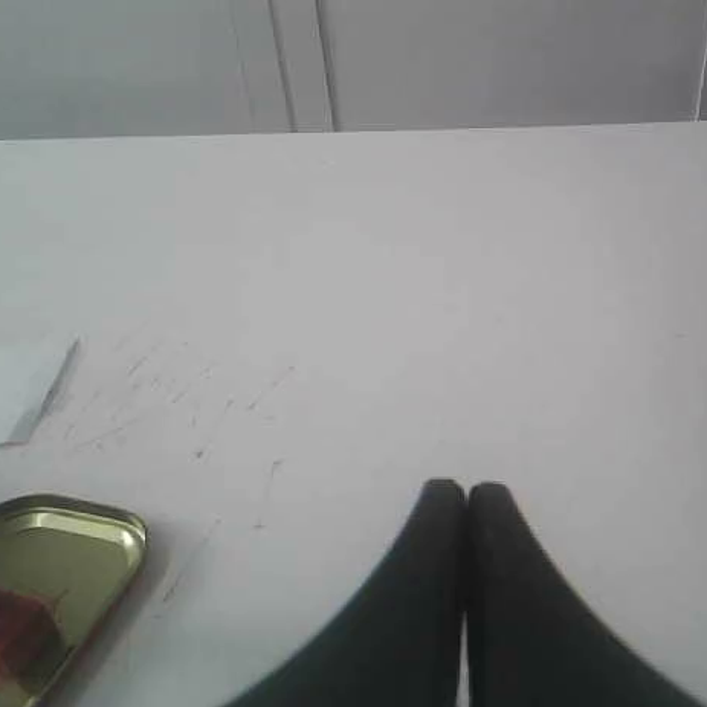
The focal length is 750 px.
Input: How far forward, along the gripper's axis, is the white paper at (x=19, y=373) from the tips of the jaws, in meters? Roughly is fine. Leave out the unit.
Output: 0.30
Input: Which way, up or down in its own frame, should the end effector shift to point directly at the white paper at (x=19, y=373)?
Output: down
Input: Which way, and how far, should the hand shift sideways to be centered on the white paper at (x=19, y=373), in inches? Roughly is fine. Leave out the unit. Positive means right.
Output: -10
